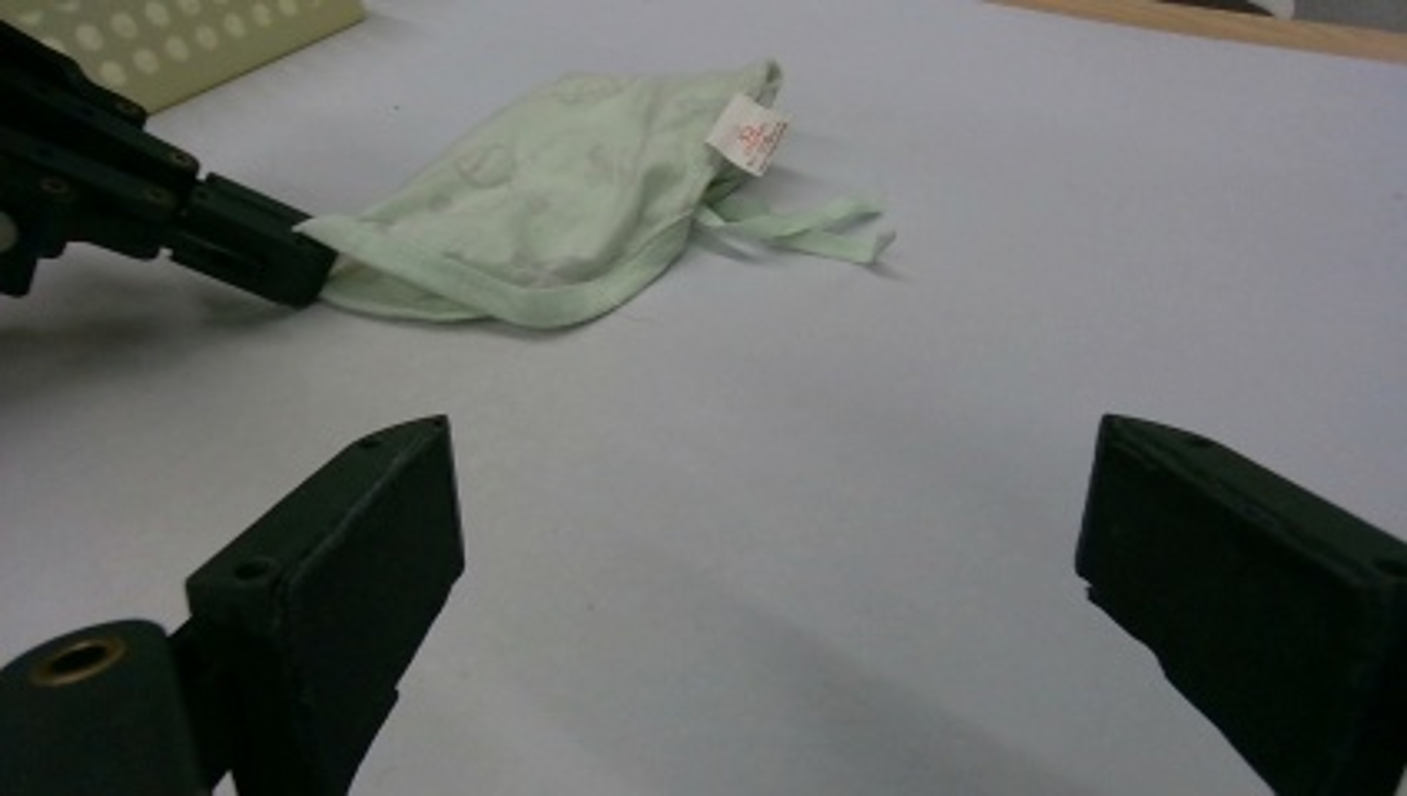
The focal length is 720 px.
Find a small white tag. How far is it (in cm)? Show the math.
Position in the image: (748, 127)
Endpoints: (721, 119), (774, 147)
Size in pixels = sqrt((774 - 721)^2 + (147 - 119)^2) = 60 px
True size: about 2.0 cm
Distance = focal length * true size / size in pixels = 720 * 2.0 / 60 = 24.0 cm
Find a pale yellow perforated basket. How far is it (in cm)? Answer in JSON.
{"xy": [157, 48], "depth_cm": 32.8}
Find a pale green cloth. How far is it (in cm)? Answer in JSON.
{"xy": [539, 223], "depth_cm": 23.5}
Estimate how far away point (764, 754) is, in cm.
13.3
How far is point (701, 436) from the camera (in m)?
0.186
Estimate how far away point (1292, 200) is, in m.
0.235
